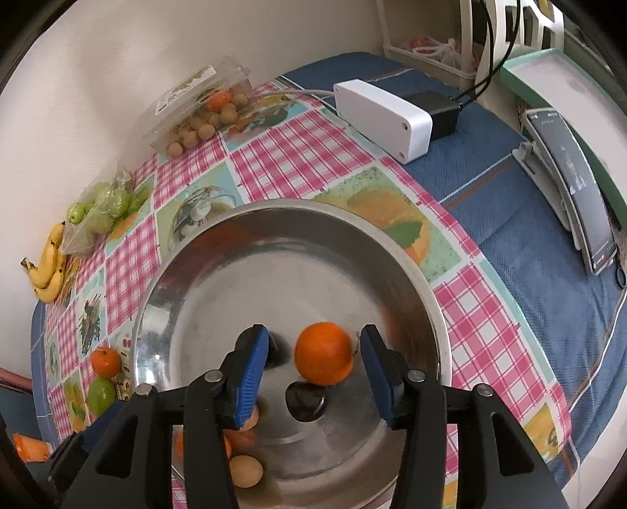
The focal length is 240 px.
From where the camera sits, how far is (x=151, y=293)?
0.17 m

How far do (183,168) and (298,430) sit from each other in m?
0.33

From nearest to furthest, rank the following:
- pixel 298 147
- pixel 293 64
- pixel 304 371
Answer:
1. pixel 304 371
2. pixel 298 147
3. pixel 293 64

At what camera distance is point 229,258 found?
0.19 metres

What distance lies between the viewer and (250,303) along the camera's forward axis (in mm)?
178

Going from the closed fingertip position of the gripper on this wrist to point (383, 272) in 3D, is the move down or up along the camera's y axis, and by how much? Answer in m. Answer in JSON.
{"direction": "up", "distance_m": 0.034}

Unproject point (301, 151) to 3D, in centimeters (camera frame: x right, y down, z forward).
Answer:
(-1.1, -12.2, 22.7)

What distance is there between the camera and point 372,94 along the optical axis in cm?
17.4

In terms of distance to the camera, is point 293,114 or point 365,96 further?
point 293,114

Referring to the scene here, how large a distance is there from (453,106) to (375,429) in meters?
0.28

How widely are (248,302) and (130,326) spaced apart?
0.16m

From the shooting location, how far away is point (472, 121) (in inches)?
7.68

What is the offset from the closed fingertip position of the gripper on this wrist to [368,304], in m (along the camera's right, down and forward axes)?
(0.035, -0.014, 0.022)

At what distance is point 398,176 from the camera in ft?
0.62

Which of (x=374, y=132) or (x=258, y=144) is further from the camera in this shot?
(x=258, y=144)

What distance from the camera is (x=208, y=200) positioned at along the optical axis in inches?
9.22

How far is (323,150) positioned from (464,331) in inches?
7.98

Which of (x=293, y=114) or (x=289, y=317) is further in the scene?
(x=293, y=114)

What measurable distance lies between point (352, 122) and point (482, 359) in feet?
0.81

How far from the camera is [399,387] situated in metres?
0.07

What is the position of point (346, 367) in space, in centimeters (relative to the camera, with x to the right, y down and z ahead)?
(1.8, 5.3, 12.2)

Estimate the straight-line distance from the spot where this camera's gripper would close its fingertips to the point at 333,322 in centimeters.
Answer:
3.1

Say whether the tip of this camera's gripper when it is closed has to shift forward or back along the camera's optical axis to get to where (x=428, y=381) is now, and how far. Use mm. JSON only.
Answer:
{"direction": "back", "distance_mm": 60}

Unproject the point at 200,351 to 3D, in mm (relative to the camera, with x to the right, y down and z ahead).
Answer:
(-91, 67, 174)

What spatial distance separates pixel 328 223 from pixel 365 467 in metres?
0.16

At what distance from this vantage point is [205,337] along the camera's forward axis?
0.18m

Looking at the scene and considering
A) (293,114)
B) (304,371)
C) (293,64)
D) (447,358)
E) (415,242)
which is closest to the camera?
(447,358)
